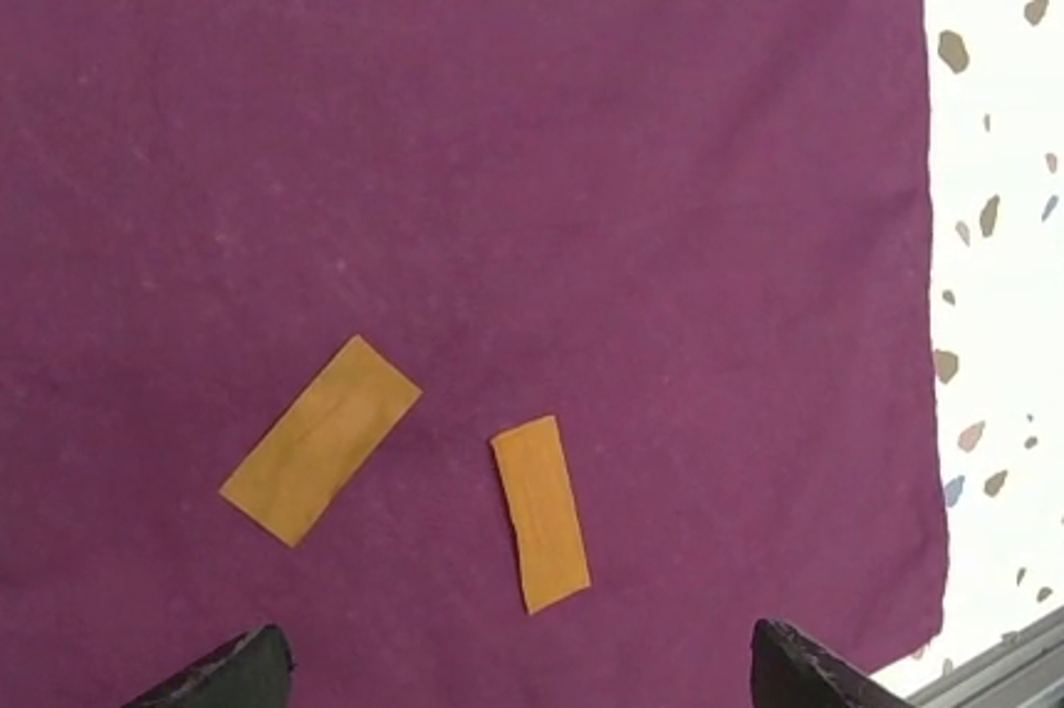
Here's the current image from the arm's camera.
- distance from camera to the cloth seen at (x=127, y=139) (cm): 23
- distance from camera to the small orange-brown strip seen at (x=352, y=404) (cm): 27
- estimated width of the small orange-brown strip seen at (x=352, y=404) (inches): 1
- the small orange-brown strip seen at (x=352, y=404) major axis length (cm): 6
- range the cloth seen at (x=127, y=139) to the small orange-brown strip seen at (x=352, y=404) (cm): 8
